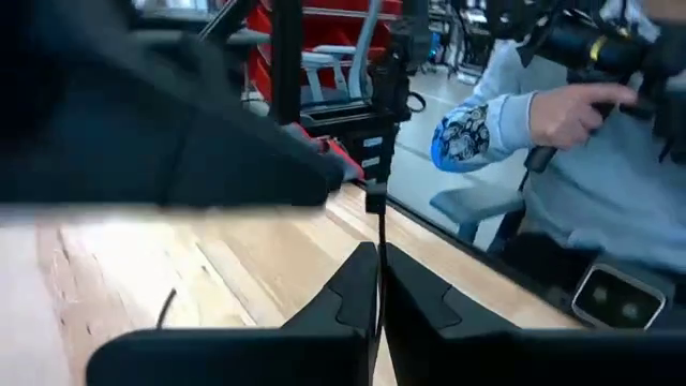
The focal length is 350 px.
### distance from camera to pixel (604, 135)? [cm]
Pixel (604, 135) sits about 44.4 centimeters away.

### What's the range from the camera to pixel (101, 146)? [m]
About 0.080 meters from the camera.

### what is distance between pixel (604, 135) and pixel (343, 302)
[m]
Around 0.513 meters, point to point.

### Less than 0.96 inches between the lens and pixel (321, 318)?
no

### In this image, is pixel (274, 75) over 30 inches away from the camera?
no

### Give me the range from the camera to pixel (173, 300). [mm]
Looks like 245 millimeters.

